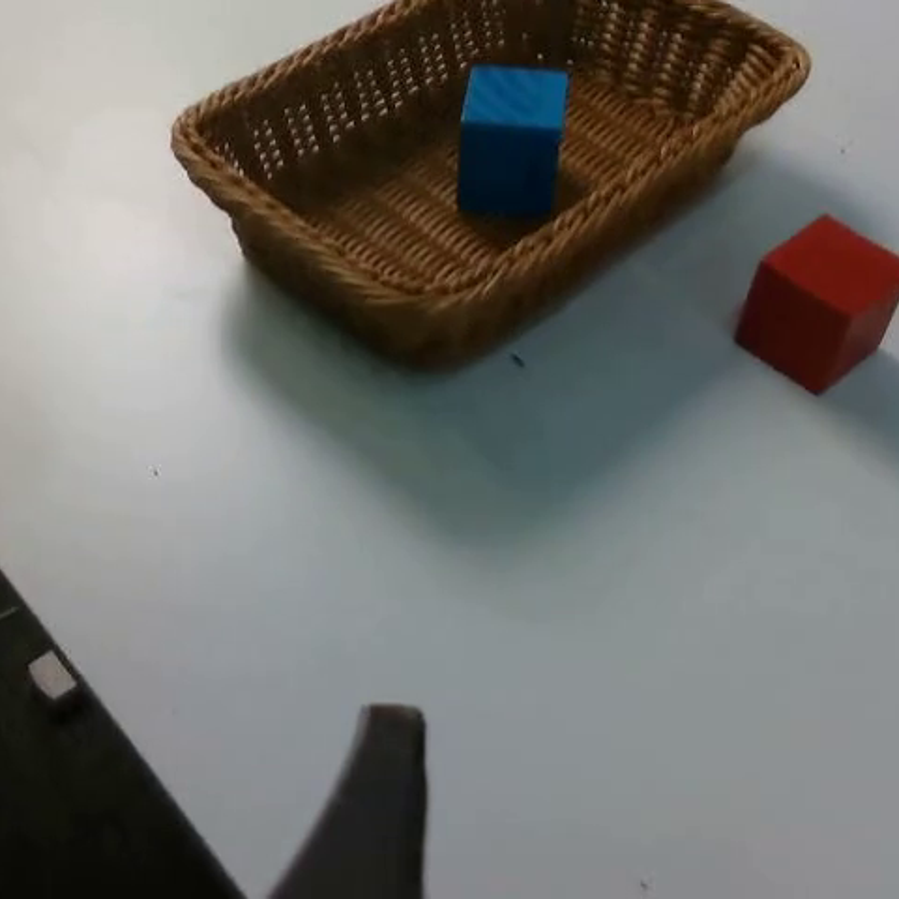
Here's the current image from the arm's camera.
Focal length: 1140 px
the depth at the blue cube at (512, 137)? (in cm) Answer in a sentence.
I'd say 56 centimetres.
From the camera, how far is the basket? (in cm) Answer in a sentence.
The camera is 50 centimetres from the basket.
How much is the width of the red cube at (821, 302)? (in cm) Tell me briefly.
Probably around 7 centimetres.
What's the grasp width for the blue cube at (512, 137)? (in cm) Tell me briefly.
5 centimetres wide.
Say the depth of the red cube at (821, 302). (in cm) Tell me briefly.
50 centimetres or so.
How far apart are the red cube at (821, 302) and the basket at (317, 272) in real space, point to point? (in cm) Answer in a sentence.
It's about 22 centimetres.
